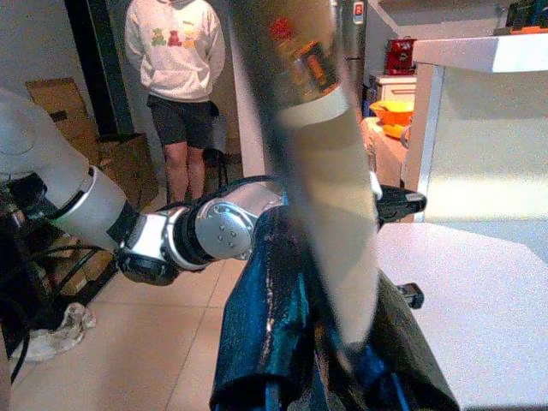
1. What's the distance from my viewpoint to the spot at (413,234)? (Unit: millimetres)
642 mm
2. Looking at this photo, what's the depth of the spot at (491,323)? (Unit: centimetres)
42.9 cm
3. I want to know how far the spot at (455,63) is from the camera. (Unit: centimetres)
50.5 cm
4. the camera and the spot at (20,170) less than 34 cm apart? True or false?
true
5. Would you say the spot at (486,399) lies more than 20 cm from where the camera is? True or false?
true
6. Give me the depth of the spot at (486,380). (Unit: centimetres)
35.8 cm
